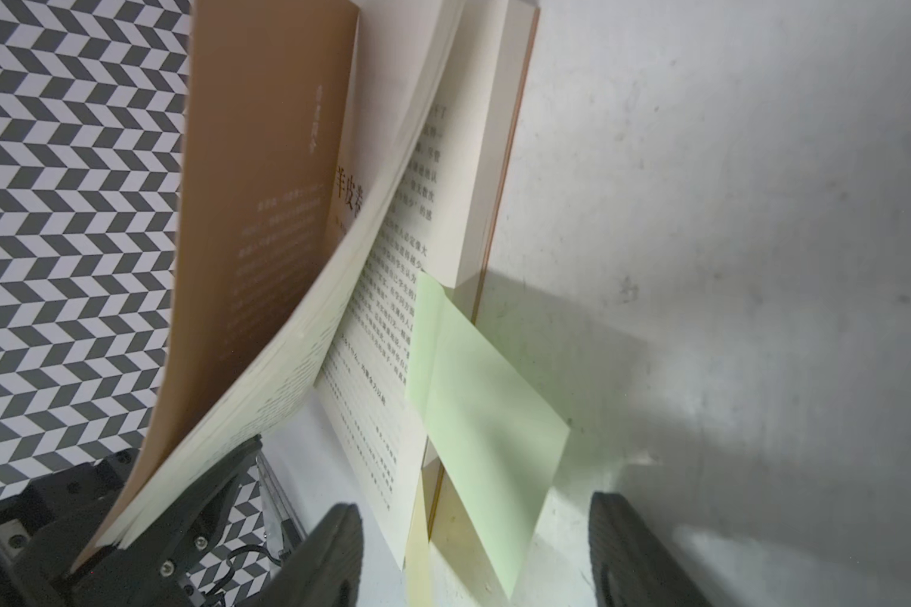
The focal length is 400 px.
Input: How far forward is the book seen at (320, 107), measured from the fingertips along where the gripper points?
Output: Roughly 9.2 centimeters ahead of the tips.
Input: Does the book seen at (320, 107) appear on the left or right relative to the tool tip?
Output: It's left for the book seen at (320, 107).
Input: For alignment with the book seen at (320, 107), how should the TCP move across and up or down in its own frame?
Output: You'd move 4.1 centimeters to the left and 7.5 centimeters up.
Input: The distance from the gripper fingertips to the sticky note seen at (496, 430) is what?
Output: Something like 2.8 centimeters.
